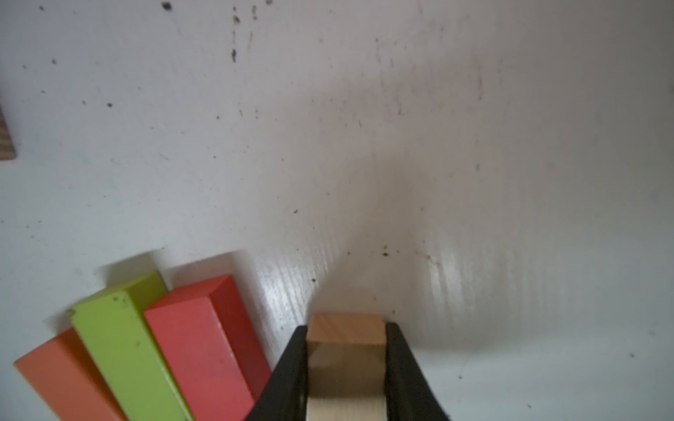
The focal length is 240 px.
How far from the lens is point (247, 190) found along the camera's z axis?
0.092 meters

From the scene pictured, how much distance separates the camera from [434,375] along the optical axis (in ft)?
0.339

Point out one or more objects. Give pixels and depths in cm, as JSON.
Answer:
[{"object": "lime-green block", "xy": [120, 347], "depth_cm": 9.2}, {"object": "red block", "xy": [204, 347], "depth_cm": 9.0}, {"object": "orange block", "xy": [62, 382], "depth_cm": 9.7}, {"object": "small plain wooden rectangular block", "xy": [345, 364], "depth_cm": 8.3}, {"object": "white table", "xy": [474, 182], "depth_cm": 8.7}]

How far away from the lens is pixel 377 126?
0.085 metres

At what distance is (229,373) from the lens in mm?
91

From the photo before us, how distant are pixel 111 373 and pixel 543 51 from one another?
0.640 ft

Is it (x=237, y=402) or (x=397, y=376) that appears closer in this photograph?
(x=397, y=376)

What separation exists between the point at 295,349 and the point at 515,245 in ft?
0.291

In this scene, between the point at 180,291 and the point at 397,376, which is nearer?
the point at 397,376

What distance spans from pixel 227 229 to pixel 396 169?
71 mm

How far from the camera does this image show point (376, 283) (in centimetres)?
9.7

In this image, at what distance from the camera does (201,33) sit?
0.271ft

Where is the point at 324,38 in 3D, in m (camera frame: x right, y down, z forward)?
(-0.006, -0.054, 0.081)

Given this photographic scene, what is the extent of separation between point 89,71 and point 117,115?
0.017 metres

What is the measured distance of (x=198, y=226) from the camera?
3.77 inches

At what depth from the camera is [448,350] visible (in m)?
0.101

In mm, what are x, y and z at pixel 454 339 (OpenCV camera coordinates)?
(47, 52, 100)
